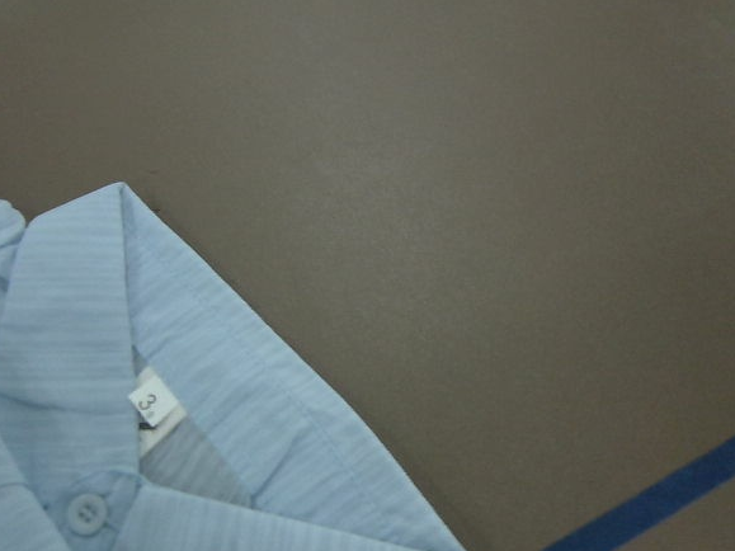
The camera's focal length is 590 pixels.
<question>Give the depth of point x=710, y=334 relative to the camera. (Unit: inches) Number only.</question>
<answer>8.4</answer>
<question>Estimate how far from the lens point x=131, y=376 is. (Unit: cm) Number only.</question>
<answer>20.8</answer>
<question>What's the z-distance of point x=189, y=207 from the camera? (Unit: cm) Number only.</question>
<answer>24.9</answer>
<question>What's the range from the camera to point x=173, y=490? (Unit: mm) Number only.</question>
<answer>185</answer>
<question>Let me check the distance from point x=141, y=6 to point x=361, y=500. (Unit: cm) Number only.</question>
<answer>28.0</answer>
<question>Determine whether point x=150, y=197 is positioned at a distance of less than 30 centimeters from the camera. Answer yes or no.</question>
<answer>yes</answer>
